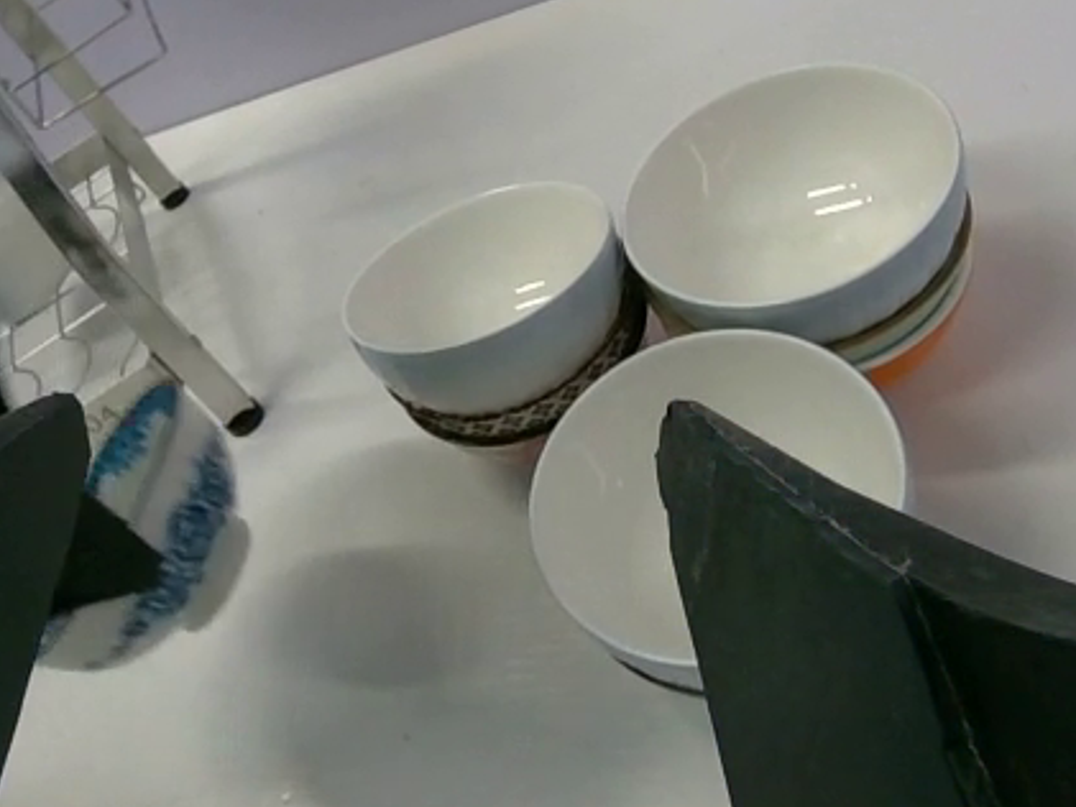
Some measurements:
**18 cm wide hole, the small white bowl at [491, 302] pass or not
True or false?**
true

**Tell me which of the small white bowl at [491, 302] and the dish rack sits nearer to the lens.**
small white bowl

